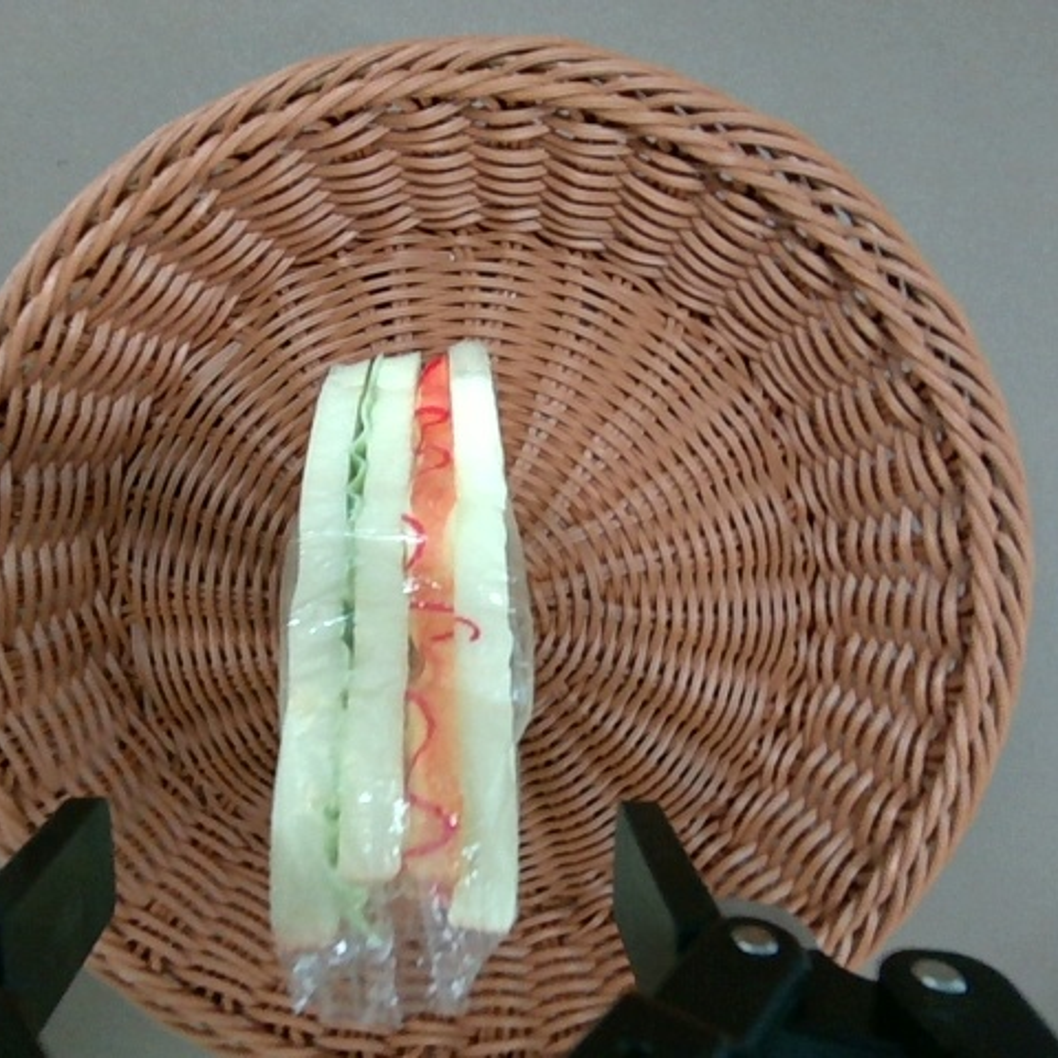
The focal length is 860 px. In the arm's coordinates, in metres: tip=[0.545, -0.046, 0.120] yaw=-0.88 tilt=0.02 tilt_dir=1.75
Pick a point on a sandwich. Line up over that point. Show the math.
Sandwich: at (395, 640)
Going straight down, the gripper lands at: (371, 808)
Offset right in the image ≈ 0.004 m
Offset up in the image ≈ 0.027 m
Image right, in the arm's axes = (cos(yaw), sin(yaw)) = (cos(-0.88), sin(-0.88)) = (0.637, -0.771)
Image up, in the arm's axes = (-sin(yaw), cos(yaw)) = (0.771, 0.637)
Move = offset right * image right + offset up * image up = 0.004 * (0.637, -0.771) + 0.027 * (0.771, 0.637) = (0.023, 0.014) m
New position = tip + move = (0.545, -0.046) + (0.023, 0.014) = (0.568, -0.032) m
Distance to move = sqrt(0.023^2 + 0.014^2) = 0.027 m
Lined up before the move (within 0.02 m)? 0.027 >= 0.02, so no
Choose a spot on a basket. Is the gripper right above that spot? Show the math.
Basket: at (759, 554)
Going straight down, the gripper lands at: (371, 808)
Offset right in the image ≈ 0.111 m
Offset up in the image ≈ 0.032 m
Image right, in the arm's axes = (cos(yaw), sin(yaw)) = (cos(-0.88), sin(-0.88)) = (0.637, -0.771)
Image up, in the arm's axes = (-sin(yaw), cos(yaw)) = (0.771, 0.637)
Move = offset right * image right + offset up * image up = 0.111 * (0.637, -0.771) + 0.032 * (0.771, 0.637) = (0.095, -0.065) m
New position = tip + move = (0.545, -0.046) + (0.095, -0.065) = (0.640, -0.111) m
Distance to move = sqrt(0.095^2 + (-0.065)^2) = 0.115 m
Lined up (within 0.02 m)? 0.115 >= 0.02, so no
